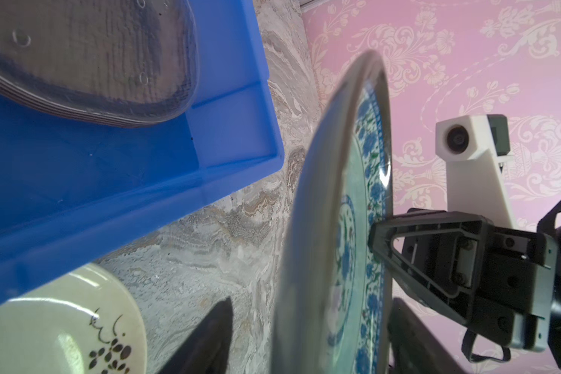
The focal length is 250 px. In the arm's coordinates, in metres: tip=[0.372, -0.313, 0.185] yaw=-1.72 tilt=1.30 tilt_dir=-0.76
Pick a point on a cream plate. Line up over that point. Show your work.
Cream plate: at (60, 343)
Going straight down, the gripper lands at: (72, 304)
Error right in the image ~ 0.001 m
Error up in the image ~ -0.020 m
Image right, in the arm's axes = (cos(yaw), sin(yaw)) = (cos(-1.72), sin(-1.72)) = (-0.149, -0.989)
Image up, in the arm's axes = (-sin(yaw), cos(yaw)) = (0.989, -0.149)
Move = error right * image right + error up * image up = 0.001 * (-0.149, -0.989) + (-0.020) * (0.989, -0.149) = (-0.020, 0.002) m
New position = tip + move = (0.372, -0.313) + (-0.020, 0.002) = (0.352, -0.311) m
Length of the move = sqrt((-0.020)**2 + 0.002**2) = 0.02010 m
Already lined up (within 0.02 m)? 0.02010 >= 0.02, so no
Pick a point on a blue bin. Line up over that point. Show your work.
Blue bin: at (63, 188)
Going straight down, the gripper lands at: (72, 304)
Error right in the image ~ -0.028 m
Error up in the image ~ 0.063 m
Image right, in the arm's axes = (cos(yaw), sin(yaw)) = (cos(-1.72), sin(-1.72)) = (-0.149, -0.989)
Image up, in the arm's axes = (-sin(yaw), cos(yaw)) = (0.989, -0.149)
Move = error right * image right + error up * image up = -0.028 * (-0.149, -0.989) + 0.063 * (0.989, -0.149) = (0.066, 0.018) m
New position = tip + move = (0.372, -0.313) + (0.066, 0.018) = (0.438, -0.295) m
Length of the move = sqrt(0.066**2 + 0.018**2) = 0.068 m
Already lined up (within 0.02 m)? 0.068 >= 0.02, so no
